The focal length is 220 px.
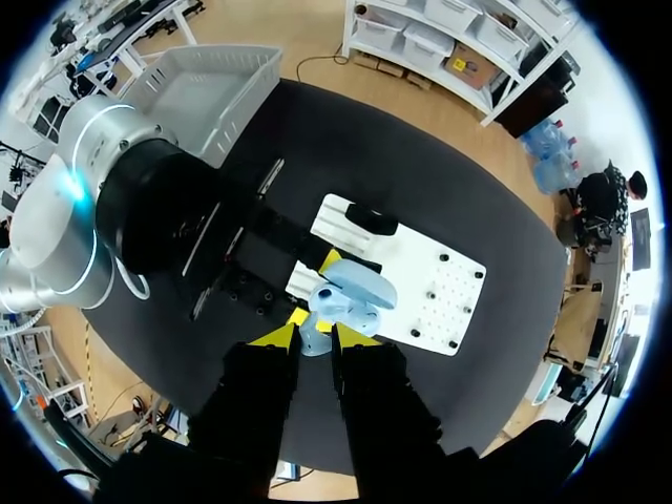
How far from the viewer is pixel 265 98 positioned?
326mm

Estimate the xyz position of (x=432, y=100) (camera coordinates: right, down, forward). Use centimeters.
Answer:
(75.5, -100.6, 116.0)

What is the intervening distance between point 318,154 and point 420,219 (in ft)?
0.607

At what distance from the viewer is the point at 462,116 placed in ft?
3.786

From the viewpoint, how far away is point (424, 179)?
0.322 metres

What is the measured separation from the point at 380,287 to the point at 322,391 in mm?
262

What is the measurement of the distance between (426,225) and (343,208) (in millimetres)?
133

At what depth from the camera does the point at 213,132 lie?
0.242 m

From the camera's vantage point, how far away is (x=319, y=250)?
140 millimetres

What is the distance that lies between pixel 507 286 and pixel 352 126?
1.337 feet

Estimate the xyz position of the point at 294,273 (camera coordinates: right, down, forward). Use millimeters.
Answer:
(-38, 38, 295)

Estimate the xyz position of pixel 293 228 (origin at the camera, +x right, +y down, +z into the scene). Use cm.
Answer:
(-1.9, -1.1, 14.1)

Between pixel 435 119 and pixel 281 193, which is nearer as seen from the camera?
pixel 281 193

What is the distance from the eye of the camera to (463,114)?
1.155 m

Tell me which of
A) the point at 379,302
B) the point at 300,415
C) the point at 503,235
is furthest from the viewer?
the point at 503,235

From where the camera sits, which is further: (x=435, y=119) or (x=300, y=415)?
(x=435, y=119)

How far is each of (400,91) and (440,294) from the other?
1.442 m

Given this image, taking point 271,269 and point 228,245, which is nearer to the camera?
point 228,245

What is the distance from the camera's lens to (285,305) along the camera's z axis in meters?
0.138

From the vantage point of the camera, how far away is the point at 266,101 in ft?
1.082

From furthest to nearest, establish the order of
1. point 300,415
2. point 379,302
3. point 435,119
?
1. point 435,119
2. point 300,415
3. point 379,302

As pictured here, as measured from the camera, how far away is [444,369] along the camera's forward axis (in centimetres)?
29.3

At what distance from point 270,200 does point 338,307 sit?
0.741 ft
